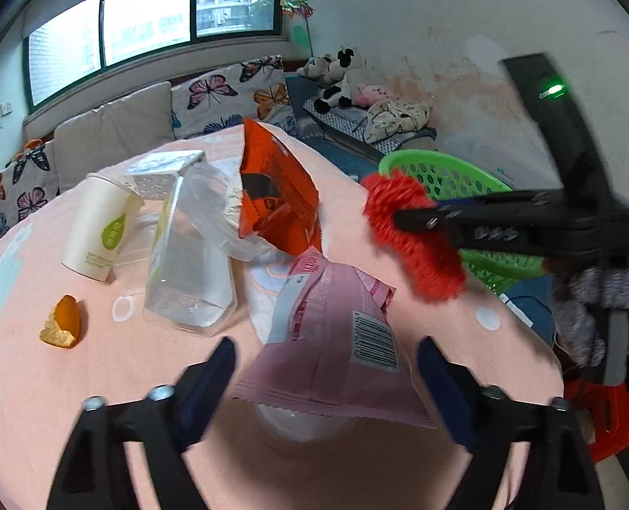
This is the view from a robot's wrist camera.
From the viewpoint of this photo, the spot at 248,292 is 194mm away.
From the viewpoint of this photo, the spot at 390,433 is 120mm away.
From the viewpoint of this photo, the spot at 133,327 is 163mm away.
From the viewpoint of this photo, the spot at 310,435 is 120mm away.
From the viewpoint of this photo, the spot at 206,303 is 151mm away.
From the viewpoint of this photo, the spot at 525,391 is 126mm away.
